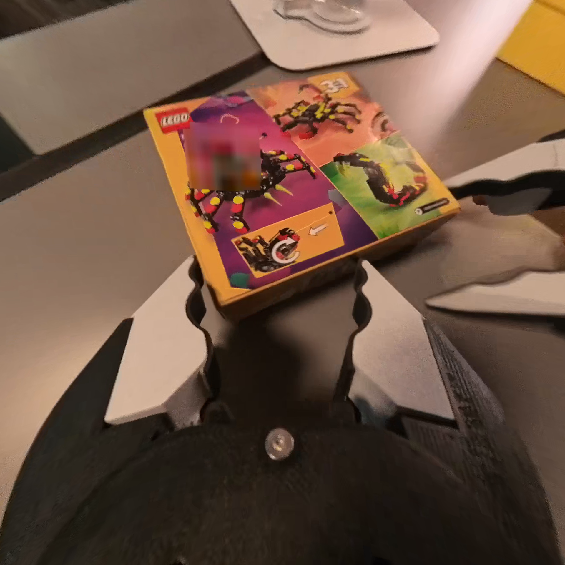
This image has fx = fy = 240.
Which of pixel (513, 48) or pixel (499, 305) is the shorter distance from the camera? Answer in a sentence.
Answer:
Depth-wise, of pixel (513, 48) and pixel (499, 305), the nearer is pixel (499, 305).
Which of pixel (176, 147) or pixel (491, 71) is the shorter distance from the camera? Answer in a sentence.
Answer:
Depth-wise, of pixel (176, 147) and pixel (491, 71), the nearer is pixel (176, 147).
Work out how far pixel (336, 19) is from the camera's viewpoint. Answer in a sentence.
Answer:
The image puts pixel (336, 19) at a depth of 0.276m.
distance from pixel (513, 48) to pixel (283, 54)? Answer in a sentence.
Answer:
A string stretched from pixel (513, 48) to pixel (283, 54) would measure 0.274m.
